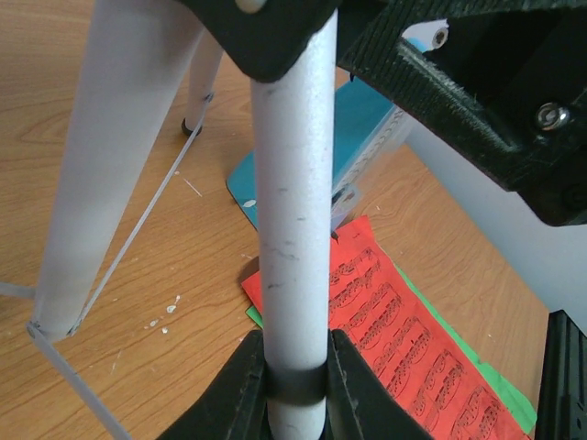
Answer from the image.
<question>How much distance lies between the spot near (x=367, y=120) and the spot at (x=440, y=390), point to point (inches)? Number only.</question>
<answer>10.8</answer>
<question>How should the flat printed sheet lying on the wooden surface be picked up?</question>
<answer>Lift it gently by an edge so that it doesn't crease or tear.</answer>
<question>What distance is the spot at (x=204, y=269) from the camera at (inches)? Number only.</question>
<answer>11.4</answer>
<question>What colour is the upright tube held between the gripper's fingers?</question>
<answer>White</answer>
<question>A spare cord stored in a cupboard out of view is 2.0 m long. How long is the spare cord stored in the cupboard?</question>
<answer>The spare cord is 2.0 m long.</answer>
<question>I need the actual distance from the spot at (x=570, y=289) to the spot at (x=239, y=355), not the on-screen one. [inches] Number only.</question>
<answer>30.1</answer>
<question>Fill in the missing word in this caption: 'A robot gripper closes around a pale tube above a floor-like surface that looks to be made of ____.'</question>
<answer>Wood</answer>
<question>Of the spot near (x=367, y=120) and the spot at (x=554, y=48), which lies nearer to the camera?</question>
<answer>spot at (x=554, y=48)</answer>
